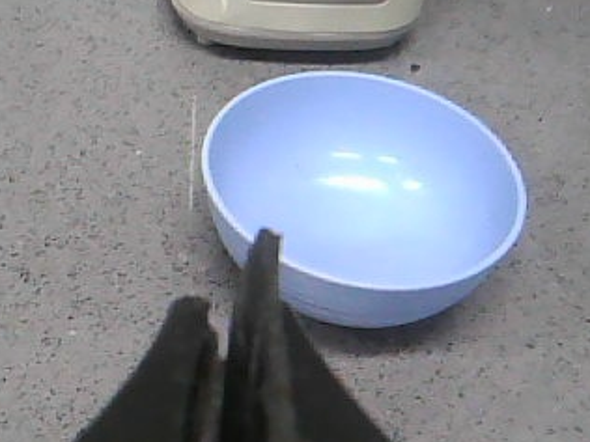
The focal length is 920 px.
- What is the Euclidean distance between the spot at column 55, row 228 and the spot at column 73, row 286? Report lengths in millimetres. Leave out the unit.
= 36
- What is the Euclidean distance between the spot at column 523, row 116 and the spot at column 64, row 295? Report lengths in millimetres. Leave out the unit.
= 277
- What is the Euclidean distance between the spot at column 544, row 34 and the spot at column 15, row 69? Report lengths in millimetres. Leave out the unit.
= 326
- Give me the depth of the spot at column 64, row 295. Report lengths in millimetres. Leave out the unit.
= 385
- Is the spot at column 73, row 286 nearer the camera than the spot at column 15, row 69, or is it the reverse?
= spot at column 73, row 286
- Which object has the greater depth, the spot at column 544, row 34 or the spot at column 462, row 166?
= spot at column 544, row 34
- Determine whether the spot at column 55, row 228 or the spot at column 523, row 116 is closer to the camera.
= spot at column 55, row 228
